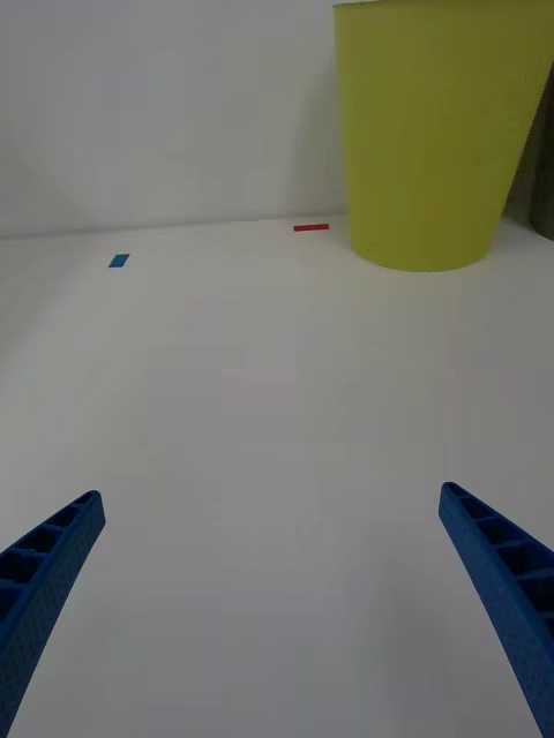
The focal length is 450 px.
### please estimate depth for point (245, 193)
60.3 cm

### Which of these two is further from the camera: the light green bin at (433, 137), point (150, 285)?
point (150, 285)

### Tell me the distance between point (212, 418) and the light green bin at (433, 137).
30.0 cm

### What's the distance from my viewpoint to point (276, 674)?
18.1 cm

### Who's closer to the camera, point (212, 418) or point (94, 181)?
point (212, 418)

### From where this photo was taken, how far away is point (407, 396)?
31.8 cm

